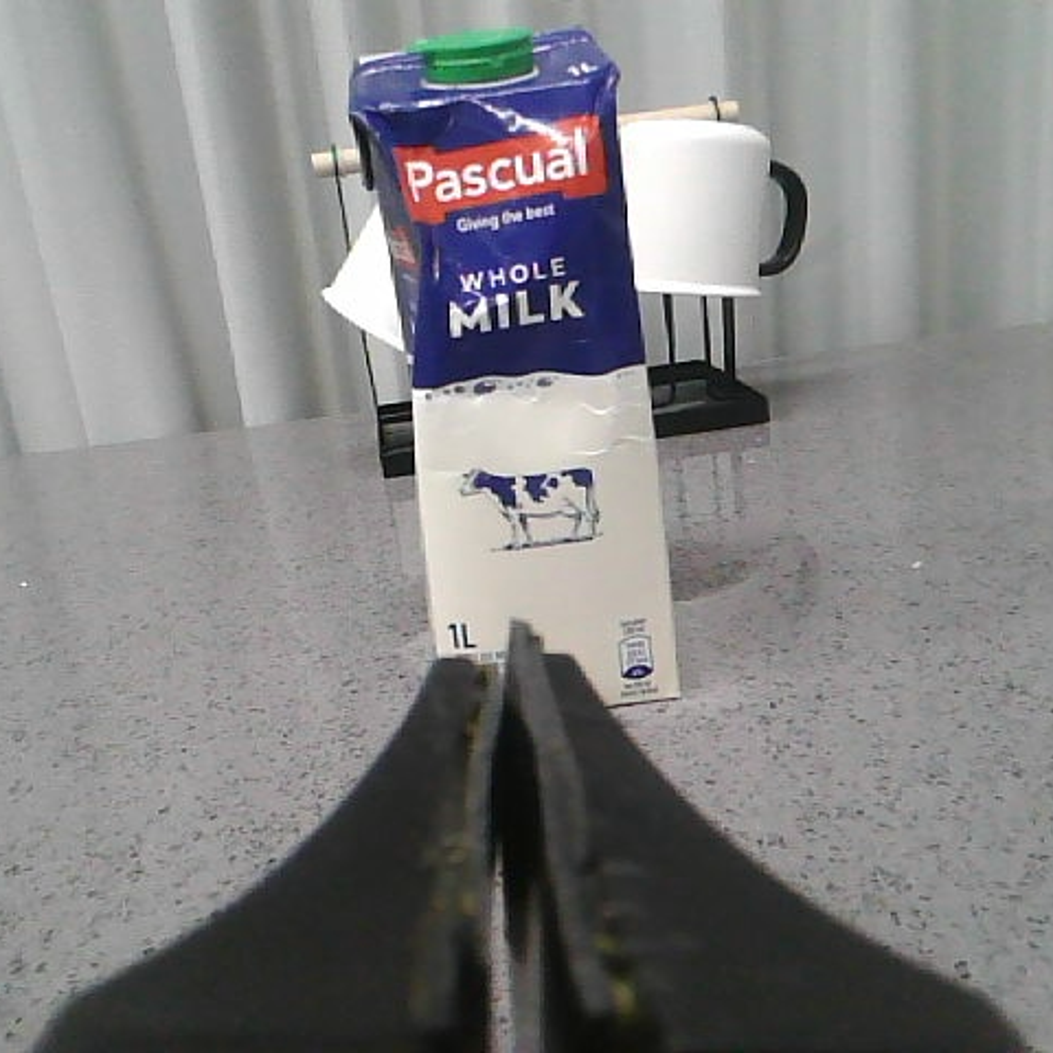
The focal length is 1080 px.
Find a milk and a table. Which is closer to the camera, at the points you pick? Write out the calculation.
Milk: pixel (525, 374), depth ≈ 30.1 cm
Table: pixel (60, 659), depth ≈ 43.1 cm
Depths: 30.1 < 43.1
Closer: milk
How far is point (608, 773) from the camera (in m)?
0.086
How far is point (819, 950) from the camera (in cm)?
5.9
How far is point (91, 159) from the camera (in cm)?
72.4
